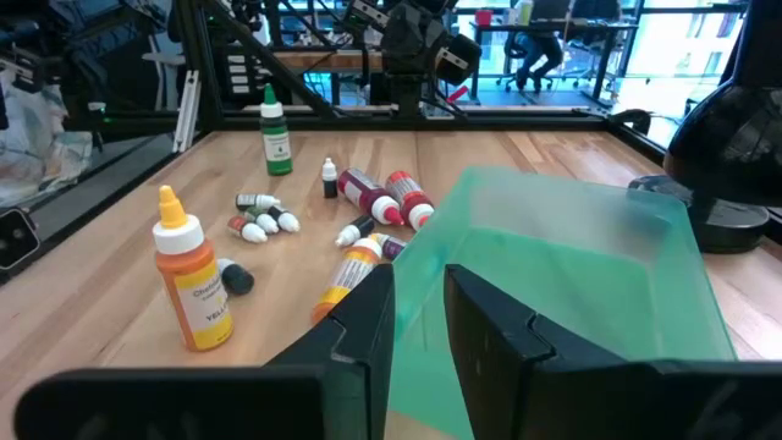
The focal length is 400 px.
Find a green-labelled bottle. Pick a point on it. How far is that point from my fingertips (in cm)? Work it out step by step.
Where the fingertips would meet: at (427, 286), depth ≈ 10.9 cm
Green-labelled bottle: at (273, 120), depth ≈ 51.7 cm
Ahead = object depth − fingertip depth = 51.7 − 10.9 = 40.8 cm
Right of the fingertips ≈ -16.1 cm
Down from the fingertips ≈ -14.6 cm
Total distance = √(ahead² + right² + down²) = √(40.8² + (-16.1)² + (-14.6)²) = 46.2 cm
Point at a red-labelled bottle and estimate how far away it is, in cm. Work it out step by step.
Pixel: (362, 190)
Edge pixels: (363, 210), (381, 186)
Span in the image = √((381 − 363)² + (210 − 186)²) = 30 px
Physical span ≈ 3.3 cm
Distance from the camera = focal length × physical span / span in the image = 400 × 3.3 / 30 = 44.0 cm
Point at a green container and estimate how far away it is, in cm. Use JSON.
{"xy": [584, 246], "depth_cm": 38.3}
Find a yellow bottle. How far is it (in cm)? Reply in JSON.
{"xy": [186, 252], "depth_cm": 24.2}
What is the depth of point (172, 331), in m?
0.29
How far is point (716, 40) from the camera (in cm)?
359.2
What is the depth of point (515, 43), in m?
3.80
